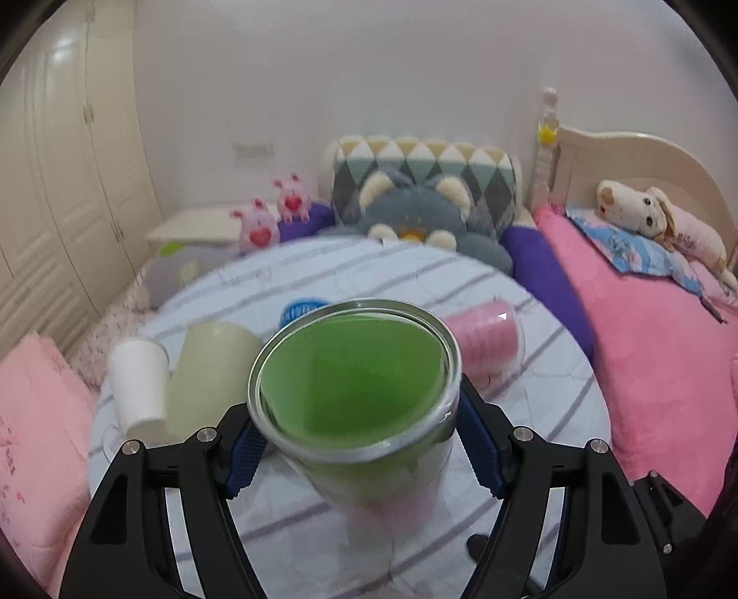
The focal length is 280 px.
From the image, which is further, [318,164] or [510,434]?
[318,164]

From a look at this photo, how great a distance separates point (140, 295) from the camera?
0.98m

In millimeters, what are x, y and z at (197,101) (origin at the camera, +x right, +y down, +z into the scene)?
(-870, -1063, 1025)

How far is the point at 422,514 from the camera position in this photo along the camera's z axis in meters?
0.15

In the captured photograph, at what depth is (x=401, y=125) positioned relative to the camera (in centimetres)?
95.9

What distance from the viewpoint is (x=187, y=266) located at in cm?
96.5

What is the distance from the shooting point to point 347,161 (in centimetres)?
94.6

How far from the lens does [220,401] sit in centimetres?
16.6

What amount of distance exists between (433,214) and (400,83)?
22.76 inches

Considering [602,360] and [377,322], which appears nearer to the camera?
[377,322]

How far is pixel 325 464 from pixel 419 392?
41 millimetres

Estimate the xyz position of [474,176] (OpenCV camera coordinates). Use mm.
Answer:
(384, -431, 852)

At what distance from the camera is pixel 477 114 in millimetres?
842

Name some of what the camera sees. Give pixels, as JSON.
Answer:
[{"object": "clear plastic cup", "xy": [355, 383]}]

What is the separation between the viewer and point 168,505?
140mm

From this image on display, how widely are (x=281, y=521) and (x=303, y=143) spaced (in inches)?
51.33

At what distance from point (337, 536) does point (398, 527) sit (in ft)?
0.14
